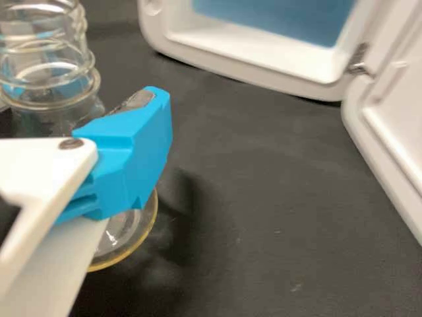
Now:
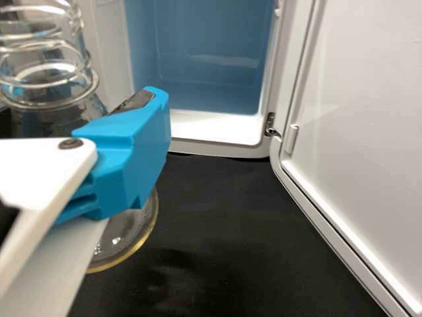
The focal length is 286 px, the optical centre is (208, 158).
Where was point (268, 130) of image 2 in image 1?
[353, 66]
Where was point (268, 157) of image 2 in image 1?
[339, 102]
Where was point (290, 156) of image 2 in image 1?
[378, 103]
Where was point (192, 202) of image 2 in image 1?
[243, 135]
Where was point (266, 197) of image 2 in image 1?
[331, 146]
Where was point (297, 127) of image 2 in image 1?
[405, 65]
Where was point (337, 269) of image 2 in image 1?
[411, 245]
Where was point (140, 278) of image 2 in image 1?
[180, 206]
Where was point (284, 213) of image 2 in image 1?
[352, 169]
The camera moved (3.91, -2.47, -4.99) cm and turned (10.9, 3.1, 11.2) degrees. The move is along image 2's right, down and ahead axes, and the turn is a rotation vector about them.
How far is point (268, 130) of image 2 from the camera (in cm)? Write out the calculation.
Match in image 1: (353, 66)
Lens distortion: small
With the camera's turn undone = (353, 66) rotated by (-10.9, -3.1, -11.2) degrees = (314, 102)
Disparity in x = 314 − 268 = 46 px
Pixels from centre = 314 − 208 = 106 px
Depth = (focal length × move right − pixels from centre × move ahead) / disparity = (286 × 3.91 − 106 × (-4.99)) / 46 = (1118.26 − (-528.94)) / 46 = 1647.2 / 46 = 35.8 cm
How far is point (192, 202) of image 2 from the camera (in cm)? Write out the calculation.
Match in image 1: (243, 135)
Lens distortion: small
With the camera's turn undone = (243, 135) rotated by (-10.9, -3.1, -11.2) degrees = (228, 184)
Disparity in x = 228 − 192 = 36 px
Pixels from centre = 228 − 208 = 20 px
Depth = (focal length × move right − pixels from centre × move ahead) / disparity = (286 × 3.91 − 20 × (-4.99)) / 36 = (1118.26 − (-99.8)) / 36 = 1218.06 / 36 = 33.8 cm
